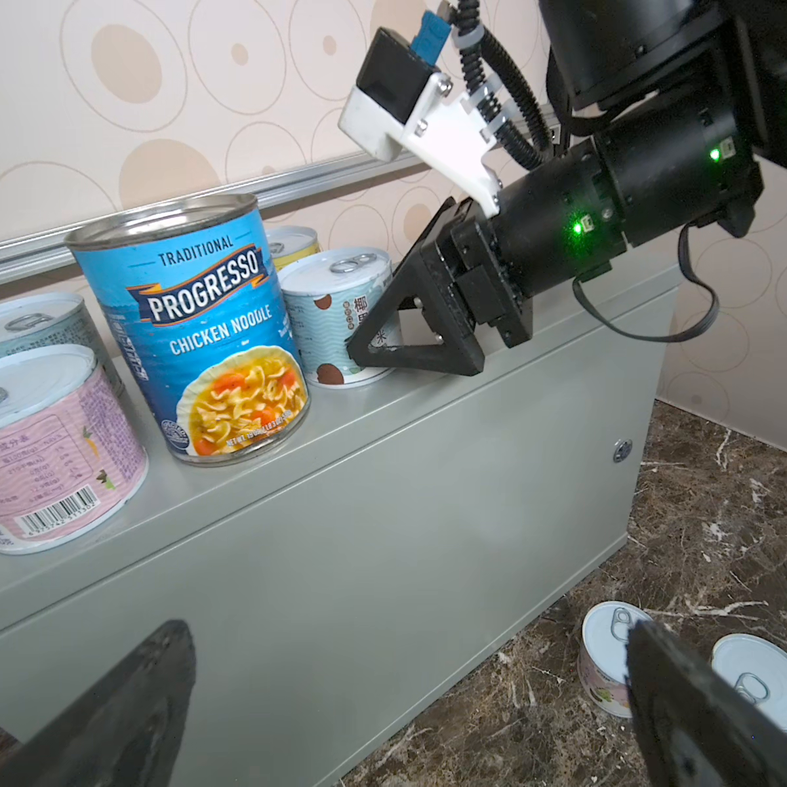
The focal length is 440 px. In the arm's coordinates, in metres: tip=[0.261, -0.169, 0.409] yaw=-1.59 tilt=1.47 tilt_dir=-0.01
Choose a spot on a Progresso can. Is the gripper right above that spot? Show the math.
Progresso can: pixel (202, 326)
Spot straight below the gripper: below the picture
Gap right in the picture ~ -0.088 m
Gap up in the picture ~ 0.129 m
Picture right, in the arm's axes = (cos(yaw), sin(yaw)) = (cos(-1.59), sin(-1.59)) = (-0.019, -1.000)
Picture up, in the arm's axes = (-sin(yaw), cos(yaw)) = (1.000, -0.019)
Move = gap right * picture right + gap up * picture up = -0.088 * (-0.019, -1.000) + 0.129 * (1.000, -0.019) = (0.131, 0.086) m
Target = tip + move = (0.261, -0.169) + (0.131, 0.086) = (0.392, -0.083) m
Distance to move = sqrt(0.131**2 + 0.086**2) = 0.157 m
Lined up (within 0.02 m)? 0.157 >= 0.02, so no
